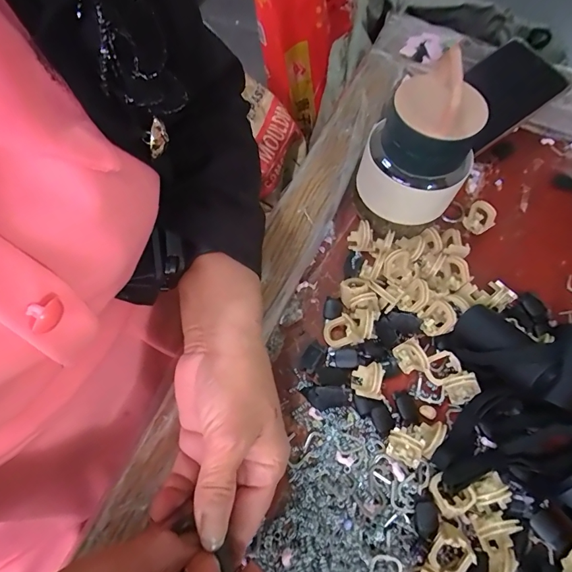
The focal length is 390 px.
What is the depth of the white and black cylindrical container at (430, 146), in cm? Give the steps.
Edge pixels: (460, 46), (363, 203)
Actual span ≈ 13.4 cm
Apparent span = √((460 - 363)² + (203 - 46)²) = 185 px
Depth = focal length × actual span / apparent span = 390 × 13.4 / 185 = 28.2 cm
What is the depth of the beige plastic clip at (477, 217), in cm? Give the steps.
Edge pixels: (490, 203), (471, 233)
Actual span ≈ 3.0 cm
Apparent span = √((490 - 471)² + (233 - 203)²) = 36 px
Depth = focal length × actual span / apparent span = 390 × 3.0 / 36 = 32.5 cm
